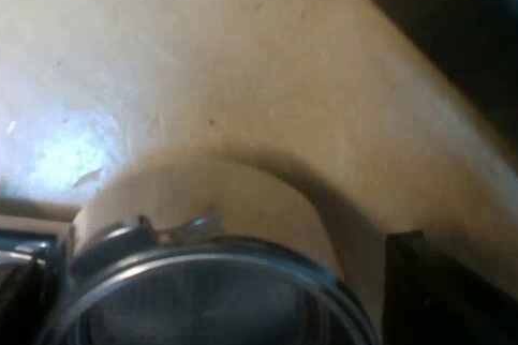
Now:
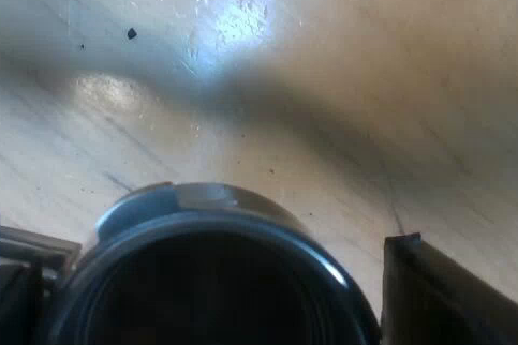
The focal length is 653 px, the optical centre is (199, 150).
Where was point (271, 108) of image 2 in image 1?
out of view
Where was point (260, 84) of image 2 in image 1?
out of view
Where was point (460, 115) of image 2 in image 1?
out of view
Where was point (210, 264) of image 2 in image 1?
moved
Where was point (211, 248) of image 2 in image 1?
moved
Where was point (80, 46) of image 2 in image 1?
out of view
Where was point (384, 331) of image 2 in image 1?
on the gripper
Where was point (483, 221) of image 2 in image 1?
out of view
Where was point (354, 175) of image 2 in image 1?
out of view
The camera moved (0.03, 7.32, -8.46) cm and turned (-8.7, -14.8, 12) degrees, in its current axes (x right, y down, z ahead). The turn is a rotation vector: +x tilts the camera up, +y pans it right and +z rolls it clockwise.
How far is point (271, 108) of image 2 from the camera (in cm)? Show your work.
Same point in image 1: out of view, so can't triangulate
Depth by eye ~ 24.5 cm
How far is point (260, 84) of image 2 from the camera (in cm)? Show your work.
Same point in image 1: out of view, so can't triangulate
Depth by eye ~ 24.4 cm
